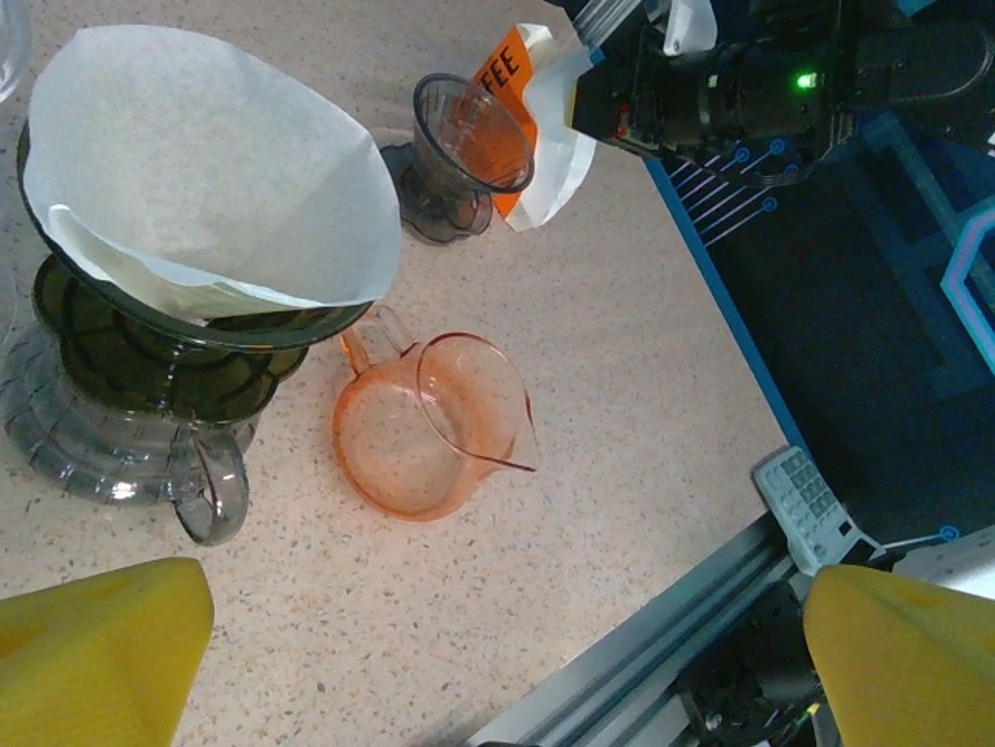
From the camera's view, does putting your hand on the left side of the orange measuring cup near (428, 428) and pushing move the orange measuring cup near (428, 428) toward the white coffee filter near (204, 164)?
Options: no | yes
no
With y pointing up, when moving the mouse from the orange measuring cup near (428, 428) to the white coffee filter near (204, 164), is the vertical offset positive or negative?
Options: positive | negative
positive
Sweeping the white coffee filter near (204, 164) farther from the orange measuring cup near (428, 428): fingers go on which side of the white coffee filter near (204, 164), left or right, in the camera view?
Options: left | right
right
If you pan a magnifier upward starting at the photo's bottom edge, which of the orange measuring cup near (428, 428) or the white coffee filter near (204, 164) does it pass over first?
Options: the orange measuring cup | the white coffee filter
the orange measuring cup
